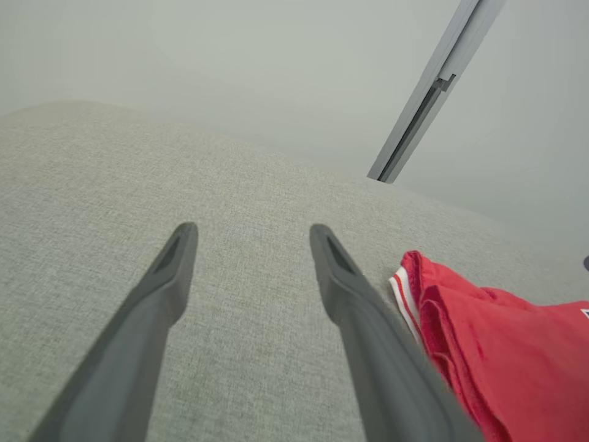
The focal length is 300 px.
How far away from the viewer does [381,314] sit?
74 millimetres

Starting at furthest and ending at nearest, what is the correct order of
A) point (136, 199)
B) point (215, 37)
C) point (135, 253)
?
point (215, 37) → point (136, 199) → point (135, 253)

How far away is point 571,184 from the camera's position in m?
0.750

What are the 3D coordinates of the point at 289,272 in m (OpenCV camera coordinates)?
(-0.004, 0.038, 0.227)

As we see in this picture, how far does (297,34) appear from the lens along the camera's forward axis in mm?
574

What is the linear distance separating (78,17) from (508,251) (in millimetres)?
849

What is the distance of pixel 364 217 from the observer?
0.324 metres

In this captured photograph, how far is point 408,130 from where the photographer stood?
0.713 m

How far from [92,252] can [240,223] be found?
0.112m

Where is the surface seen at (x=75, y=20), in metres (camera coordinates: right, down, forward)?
(-0.453, -0.417, 0.551)

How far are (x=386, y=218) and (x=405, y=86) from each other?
420mm

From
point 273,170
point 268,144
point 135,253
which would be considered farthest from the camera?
point 268,144

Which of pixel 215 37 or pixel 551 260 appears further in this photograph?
pixel 215 37

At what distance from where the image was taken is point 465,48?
0.593 metres

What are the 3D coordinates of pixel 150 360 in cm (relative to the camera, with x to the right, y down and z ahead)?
(-3.2, 3.1, 6.5)

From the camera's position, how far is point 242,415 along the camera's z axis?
14.6 cm

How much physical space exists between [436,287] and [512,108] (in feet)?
2.112

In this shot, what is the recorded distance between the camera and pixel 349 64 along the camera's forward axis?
0.606m

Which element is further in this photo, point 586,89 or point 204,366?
point 586,89

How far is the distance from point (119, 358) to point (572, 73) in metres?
0.864

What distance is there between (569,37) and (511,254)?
0.512 m

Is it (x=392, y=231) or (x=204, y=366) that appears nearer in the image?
(x=204, y=366)

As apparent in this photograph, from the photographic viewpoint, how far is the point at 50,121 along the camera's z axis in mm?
311
